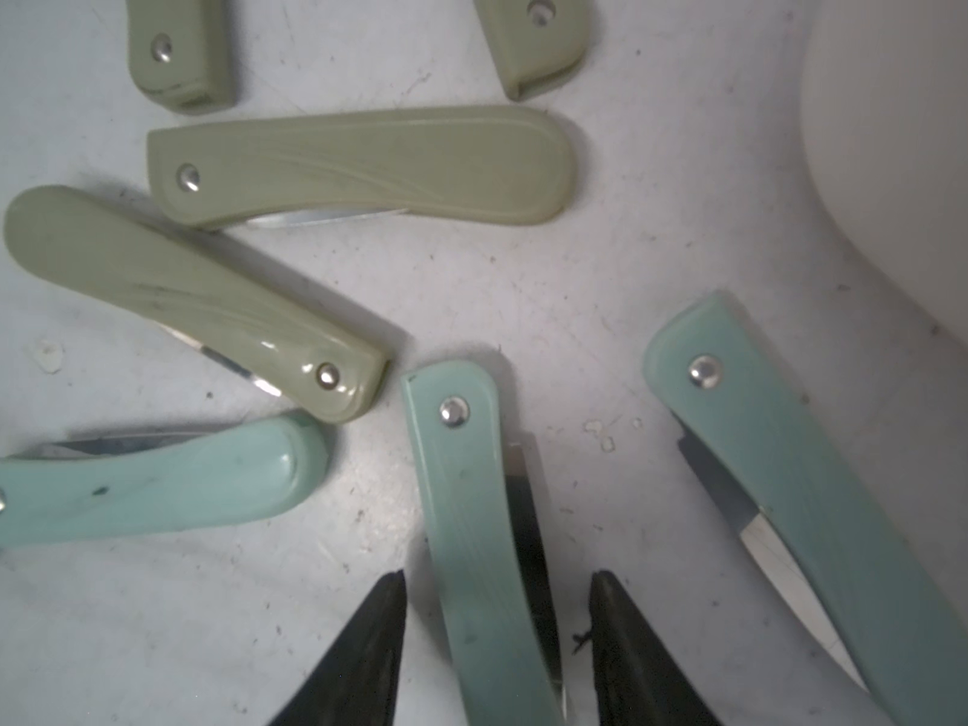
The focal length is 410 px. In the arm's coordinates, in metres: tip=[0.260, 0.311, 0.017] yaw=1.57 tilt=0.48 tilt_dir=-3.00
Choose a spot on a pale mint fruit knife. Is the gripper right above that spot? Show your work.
Pale mint fruit knife: pixel (824, 542)
Where the gripper would land: (499, 594)
Error right in the image ≈ 0.069 m
Error up in the image ≈ 0.015 m
Image right, in the arm's axes = (cos(yaw), sin(yaw)) = (cos(1.57), sin(1.57)) = (0.001, 1.000)
Image up, in the arm's axes = (-sin(yaw), cos(yaw)) = (-1.000, 0.001)
Move = error right × image right + error up × image up = 0.069 × (0.001, 1.000) + 0.015 × (-1.000, 0.001) = (-0.015, 0.069) m
New position = tip + move = (0.260, 0.311) + (-0.015, 0.069) = (0.245, 0.380) m
Length of the move = √((-0.015)² + 0.069²) = 0.071 m
Lined up (within 0.02 m)? 0.071 ≥ 0.02, so no
